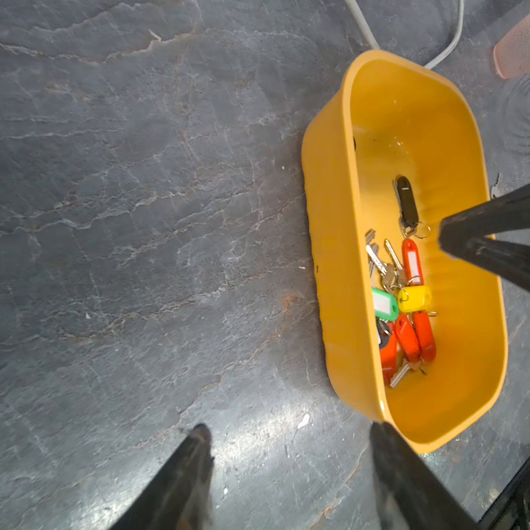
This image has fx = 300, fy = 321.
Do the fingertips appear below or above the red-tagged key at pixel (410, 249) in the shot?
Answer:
Below
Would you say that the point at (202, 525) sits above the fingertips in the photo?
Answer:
No
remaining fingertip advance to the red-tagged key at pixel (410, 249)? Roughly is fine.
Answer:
0.20 metres
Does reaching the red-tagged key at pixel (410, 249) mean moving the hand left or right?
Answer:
Right
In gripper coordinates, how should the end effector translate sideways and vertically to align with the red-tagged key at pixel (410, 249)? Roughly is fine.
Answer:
Right by 0.12 metres / down by 0.03 metres
